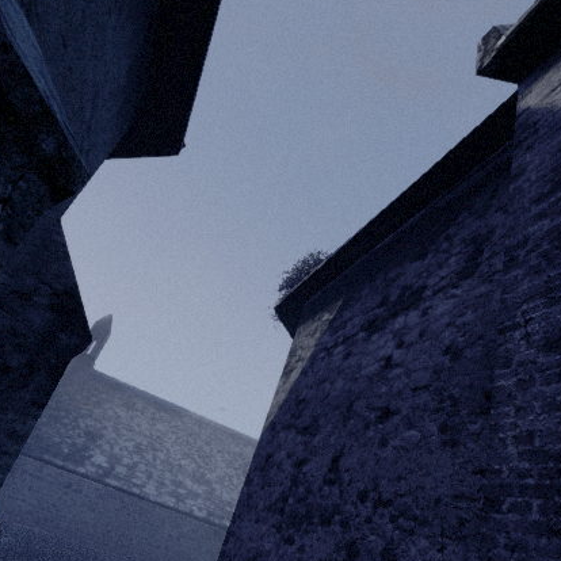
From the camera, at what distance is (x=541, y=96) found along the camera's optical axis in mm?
3437

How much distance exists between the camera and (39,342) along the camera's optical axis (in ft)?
14.5

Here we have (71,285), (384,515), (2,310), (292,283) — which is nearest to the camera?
(384,515)

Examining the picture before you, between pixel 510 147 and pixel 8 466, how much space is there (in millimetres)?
6030

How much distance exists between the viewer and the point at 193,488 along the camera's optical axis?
2537 cm

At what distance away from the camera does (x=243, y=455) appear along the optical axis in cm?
3069

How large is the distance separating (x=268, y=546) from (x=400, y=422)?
105 inches

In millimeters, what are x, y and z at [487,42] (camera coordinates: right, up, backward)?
(1846, 2110, -3900)

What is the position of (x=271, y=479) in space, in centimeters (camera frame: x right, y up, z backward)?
(-12, -297, -638)

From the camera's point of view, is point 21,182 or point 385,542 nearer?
point 21,182

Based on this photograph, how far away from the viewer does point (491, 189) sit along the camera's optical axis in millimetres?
4717

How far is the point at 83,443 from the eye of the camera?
2432cm

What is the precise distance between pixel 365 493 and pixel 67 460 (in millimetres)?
23412

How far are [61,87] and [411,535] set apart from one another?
4.70 metres

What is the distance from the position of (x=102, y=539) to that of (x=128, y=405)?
8.76 m

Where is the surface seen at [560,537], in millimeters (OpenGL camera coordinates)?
(1130, -1038, -1692)

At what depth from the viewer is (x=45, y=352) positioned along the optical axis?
443cm

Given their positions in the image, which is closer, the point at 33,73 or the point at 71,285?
the point at 33,73

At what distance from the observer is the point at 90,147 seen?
503 cm

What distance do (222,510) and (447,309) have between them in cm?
2501

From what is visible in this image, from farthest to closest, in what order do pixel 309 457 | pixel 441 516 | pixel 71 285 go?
pixel 309 457, pixel 71 285, pixel 441 516

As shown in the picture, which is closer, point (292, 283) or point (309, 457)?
point (309, 457)

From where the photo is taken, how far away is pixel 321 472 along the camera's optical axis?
509 centimetres
